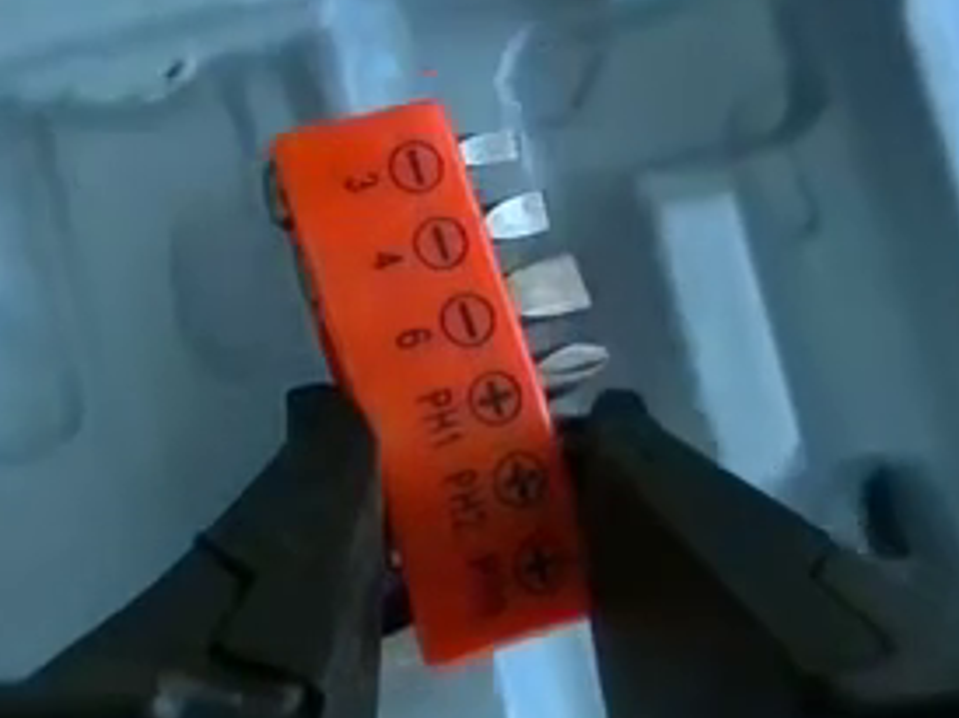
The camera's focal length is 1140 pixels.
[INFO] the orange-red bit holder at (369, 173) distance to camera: 10.1cm.
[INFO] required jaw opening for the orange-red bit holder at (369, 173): 1.5cm.
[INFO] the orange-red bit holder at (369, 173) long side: 4.7cm.
